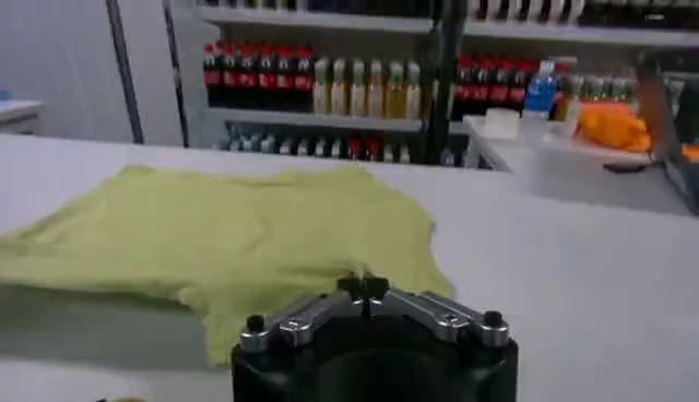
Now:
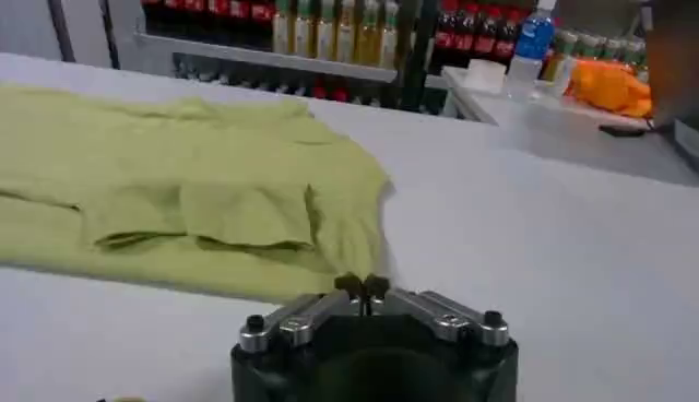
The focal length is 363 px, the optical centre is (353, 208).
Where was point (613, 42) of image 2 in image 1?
[618, 81]
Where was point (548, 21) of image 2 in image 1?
[550, 80]
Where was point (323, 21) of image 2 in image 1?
[355, 85]
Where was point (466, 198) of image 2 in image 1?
[492, 237]
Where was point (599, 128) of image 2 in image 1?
[603, 166]
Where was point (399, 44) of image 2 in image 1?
[422, 99]
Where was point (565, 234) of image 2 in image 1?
[567, 260]
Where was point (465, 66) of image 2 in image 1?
[483, 113]
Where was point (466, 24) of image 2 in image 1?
[481, 77]
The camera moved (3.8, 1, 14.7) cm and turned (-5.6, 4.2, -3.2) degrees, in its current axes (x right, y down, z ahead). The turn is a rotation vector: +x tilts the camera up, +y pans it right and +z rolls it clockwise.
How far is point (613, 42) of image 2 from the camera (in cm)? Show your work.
In image 1: (618, 81)
Lens distortion: small
Corrected for the turn = (618, 81) rotated by (5.6, -4.2, 3.2) degrees = (595, 62)
Shift in y = 62 - 42 = 20 px
Pixels from centre = 62 - 208 = -146 px
Depth = (focal length · move down - pixels from centre · move ahead) / shift = (363 · 1 - (-146) · 14.7) / 20 = (363 - (-2146.2)) / 20 = 2509.2 / 20 = 125.5 cm
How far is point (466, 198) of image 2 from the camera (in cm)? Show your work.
In image 1: (492, 237)
Lens distortion: small
Corrected for the turn = (492, 237) rotated by (5.6, -4.2, 3.2) degrees = (461, 208)
Shift in y = 208 - 198 = 10 px
Pixels from centre = 208 - 208 = 0 px
Depth = (focal length · move down - pixels from centre · move ahead) / shift = (363 · 1 - 0 · 14.7) / 10 = (363 - 0) / 10 = 363 / 10 = 36.3 cm
